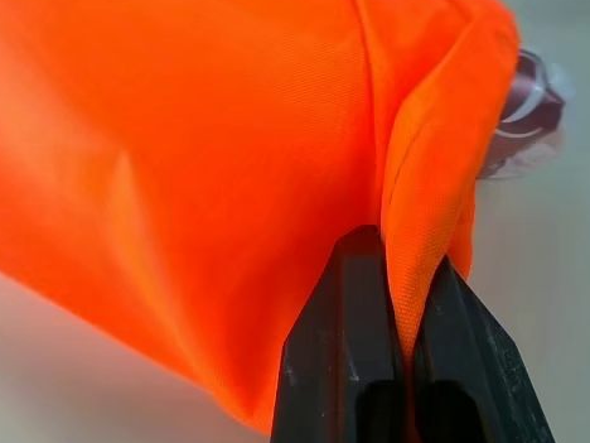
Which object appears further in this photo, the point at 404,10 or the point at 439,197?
the point at 404,10

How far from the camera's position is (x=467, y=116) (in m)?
0.080

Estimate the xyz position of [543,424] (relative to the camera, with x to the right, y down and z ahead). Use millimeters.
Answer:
(30, 24, 58)

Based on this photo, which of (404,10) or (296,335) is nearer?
(296,335)

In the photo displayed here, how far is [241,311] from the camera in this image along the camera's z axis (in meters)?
0.093

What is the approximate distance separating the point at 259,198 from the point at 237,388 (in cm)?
3.5

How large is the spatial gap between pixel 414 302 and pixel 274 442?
0.025 meters

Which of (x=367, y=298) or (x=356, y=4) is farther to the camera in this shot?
(x=356, y=4)

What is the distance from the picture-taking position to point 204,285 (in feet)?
0.303

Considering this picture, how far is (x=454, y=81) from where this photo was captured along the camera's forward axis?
8.3 cm

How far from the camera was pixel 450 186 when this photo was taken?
0.247 feet

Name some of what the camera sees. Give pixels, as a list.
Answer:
- white tube (527, 114)

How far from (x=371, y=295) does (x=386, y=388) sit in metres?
0.012

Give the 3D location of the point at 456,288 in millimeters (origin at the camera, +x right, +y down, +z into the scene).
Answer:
(23, 9, 69)

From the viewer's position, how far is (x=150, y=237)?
0.094 meters

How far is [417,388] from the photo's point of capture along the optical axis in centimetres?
6.3

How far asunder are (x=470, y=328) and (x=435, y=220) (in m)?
0.017

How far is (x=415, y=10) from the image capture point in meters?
0.097
